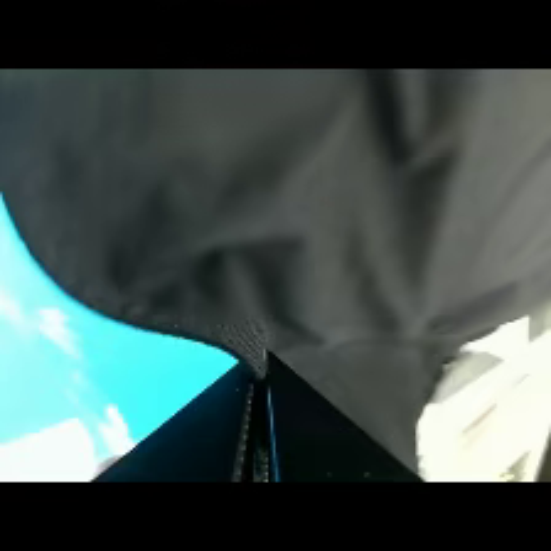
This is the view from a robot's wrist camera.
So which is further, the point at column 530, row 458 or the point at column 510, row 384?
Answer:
point at column 530, row 458
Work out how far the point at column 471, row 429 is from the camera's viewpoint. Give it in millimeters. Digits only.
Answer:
469
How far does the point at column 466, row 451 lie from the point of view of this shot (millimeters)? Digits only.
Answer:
478
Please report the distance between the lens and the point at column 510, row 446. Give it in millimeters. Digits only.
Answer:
530
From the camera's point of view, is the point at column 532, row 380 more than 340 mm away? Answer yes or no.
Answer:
Yes
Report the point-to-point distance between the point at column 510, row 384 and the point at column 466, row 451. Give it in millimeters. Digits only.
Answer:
69
